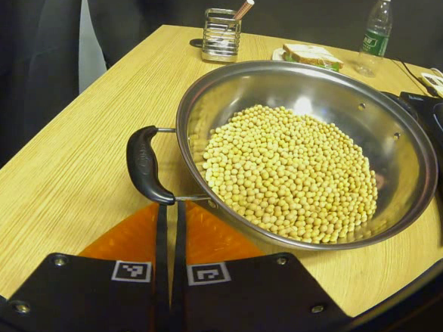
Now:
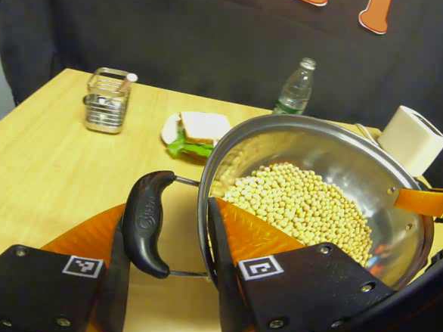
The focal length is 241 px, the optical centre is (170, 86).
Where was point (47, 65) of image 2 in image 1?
[136, 30]
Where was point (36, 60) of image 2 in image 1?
[126, 26]
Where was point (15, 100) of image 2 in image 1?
[109, 63]
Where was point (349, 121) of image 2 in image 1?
[424, 64]
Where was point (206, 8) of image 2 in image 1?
out of view
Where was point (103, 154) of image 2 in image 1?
hidden
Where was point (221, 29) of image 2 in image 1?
out of view
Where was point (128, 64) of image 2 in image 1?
hidden
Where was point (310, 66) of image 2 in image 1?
out of view
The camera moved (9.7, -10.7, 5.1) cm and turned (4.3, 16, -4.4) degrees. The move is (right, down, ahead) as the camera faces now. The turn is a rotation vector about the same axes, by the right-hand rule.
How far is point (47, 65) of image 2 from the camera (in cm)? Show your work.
Same point in image 1: (136, 30)
Lens distortion: too large to triangulate
Depth ~ 78.1 cm
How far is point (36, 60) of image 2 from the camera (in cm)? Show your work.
Same point in image 1: (126, 26)
Lens distortion: too large to triangulate
Depth ~ 74.6 cm
